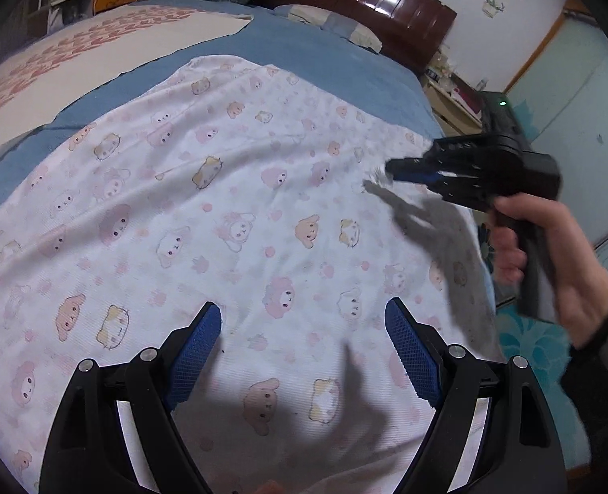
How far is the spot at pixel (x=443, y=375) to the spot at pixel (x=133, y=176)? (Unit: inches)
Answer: 9.5in
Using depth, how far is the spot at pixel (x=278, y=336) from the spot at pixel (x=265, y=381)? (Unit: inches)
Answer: 1.3in
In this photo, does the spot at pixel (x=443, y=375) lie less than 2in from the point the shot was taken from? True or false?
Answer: false
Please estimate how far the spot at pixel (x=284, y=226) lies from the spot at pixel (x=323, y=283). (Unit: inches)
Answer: 2.3in
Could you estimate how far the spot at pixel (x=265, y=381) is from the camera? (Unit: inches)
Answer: 5.2in
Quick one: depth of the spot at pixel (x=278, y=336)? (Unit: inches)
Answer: 6.1in
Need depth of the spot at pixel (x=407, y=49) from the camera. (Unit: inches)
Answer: 41.5in
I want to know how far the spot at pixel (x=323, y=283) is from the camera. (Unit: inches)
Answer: 7.5in
